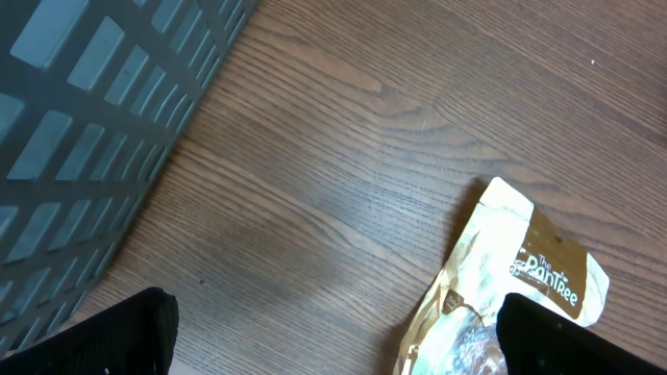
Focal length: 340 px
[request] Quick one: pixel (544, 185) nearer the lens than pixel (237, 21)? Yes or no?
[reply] No
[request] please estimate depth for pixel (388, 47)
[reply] About 29.5cm from the camera.
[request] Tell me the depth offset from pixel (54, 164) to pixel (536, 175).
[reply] 16.8cm behind.
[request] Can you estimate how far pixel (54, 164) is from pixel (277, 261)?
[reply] Somewhere around 17.5cm.
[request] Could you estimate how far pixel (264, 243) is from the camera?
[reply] It's roughly 28.1cm from the lens.
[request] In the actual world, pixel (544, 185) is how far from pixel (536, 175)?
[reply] Approximately 1.2cm.
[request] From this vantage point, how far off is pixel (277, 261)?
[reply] About 28.2cm from the camera.
